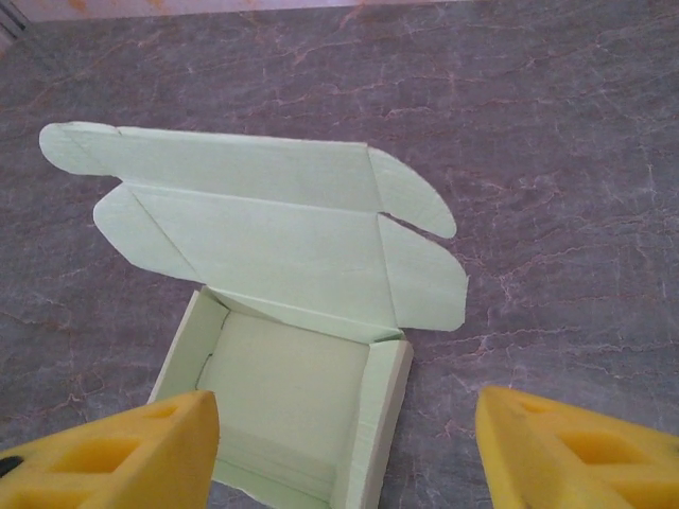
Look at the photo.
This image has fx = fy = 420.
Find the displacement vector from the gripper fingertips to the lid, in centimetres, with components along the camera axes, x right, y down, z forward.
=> (-3.4, -4.9, 10.2)
